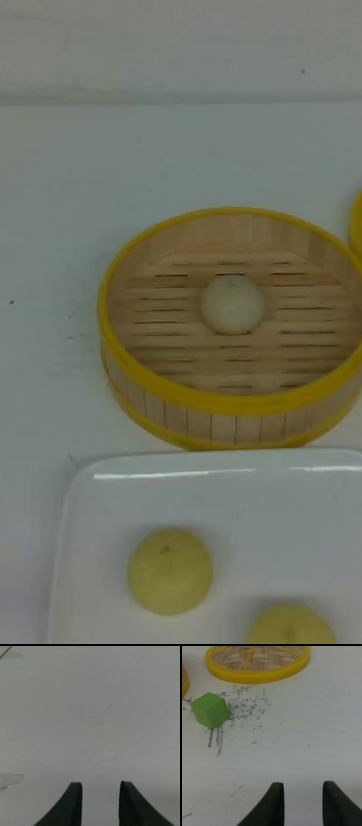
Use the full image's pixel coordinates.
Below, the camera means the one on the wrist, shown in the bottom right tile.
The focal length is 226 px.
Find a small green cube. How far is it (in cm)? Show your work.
Position in the image: (210, 710)
Edges: (203, 695), (219, 726)
Apparent size = √((219 - 203)² + (726 - 695)²) = 35 px
True size ≈ 4.9 cm
Distance = focal length · true size / apparent size = 226 · 4.9 / 35 = 31.6 cm
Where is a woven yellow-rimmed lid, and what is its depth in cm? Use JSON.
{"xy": [258, 677], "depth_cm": 40.3}
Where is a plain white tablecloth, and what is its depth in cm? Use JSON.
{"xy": [353, 733], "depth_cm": 31.4}
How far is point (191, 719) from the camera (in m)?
0.349
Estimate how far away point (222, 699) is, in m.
0.324
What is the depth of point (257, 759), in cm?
28.8
